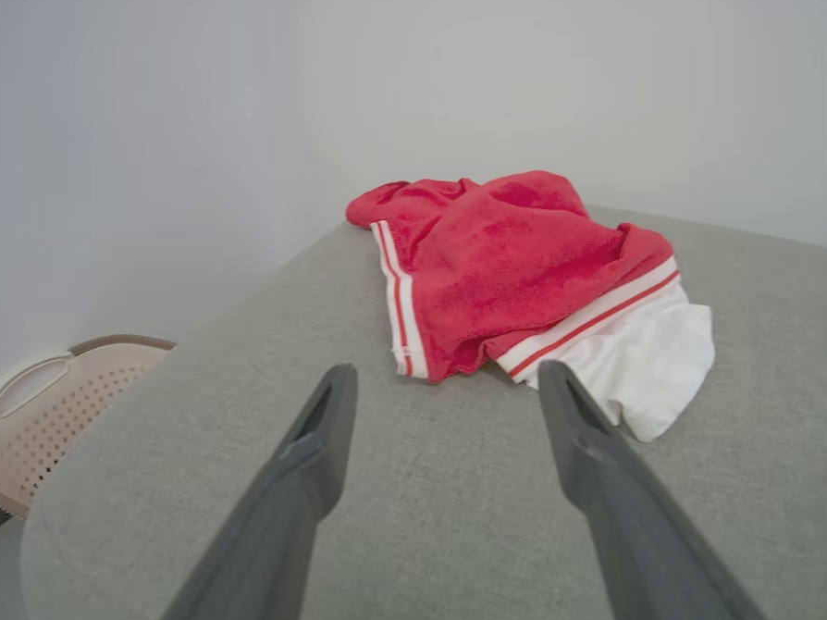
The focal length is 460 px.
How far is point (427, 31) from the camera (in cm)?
59.6
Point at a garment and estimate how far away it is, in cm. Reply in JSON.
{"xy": [524, 286], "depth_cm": 26.4}
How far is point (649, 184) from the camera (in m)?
0.608
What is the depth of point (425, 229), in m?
0.347
